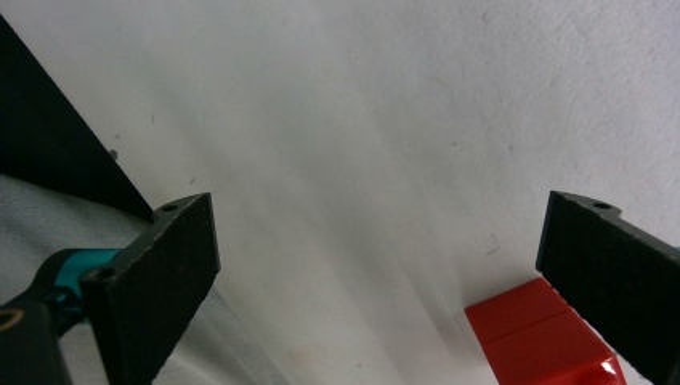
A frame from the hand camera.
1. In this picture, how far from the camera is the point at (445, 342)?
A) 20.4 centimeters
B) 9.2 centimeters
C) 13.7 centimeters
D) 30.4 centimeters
C) 13.7 centimeters
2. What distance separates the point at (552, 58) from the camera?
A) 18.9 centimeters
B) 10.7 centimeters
B) 10.7 centimeters
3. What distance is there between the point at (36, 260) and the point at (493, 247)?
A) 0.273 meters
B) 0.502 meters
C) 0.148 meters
A) 0.273 meters
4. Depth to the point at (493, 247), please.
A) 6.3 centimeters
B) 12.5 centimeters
B) 12.5 centimeters
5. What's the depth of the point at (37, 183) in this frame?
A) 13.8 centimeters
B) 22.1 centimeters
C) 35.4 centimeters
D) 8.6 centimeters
B) 22.1 centimeters
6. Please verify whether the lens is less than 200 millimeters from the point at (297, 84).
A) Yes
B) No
A) Yes
